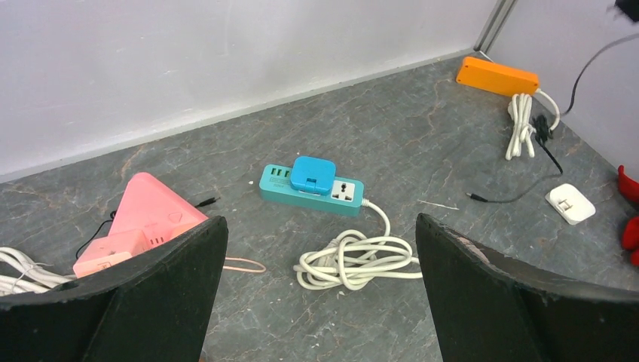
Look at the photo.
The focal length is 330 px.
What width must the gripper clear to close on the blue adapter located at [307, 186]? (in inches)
3.0 inches
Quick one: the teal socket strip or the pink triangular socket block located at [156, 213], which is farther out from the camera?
the teal socket strip
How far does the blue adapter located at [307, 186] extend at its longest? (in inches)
6.1 inches
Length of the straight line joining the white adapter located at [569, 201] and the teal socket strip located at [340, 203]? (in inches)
15.3 inches
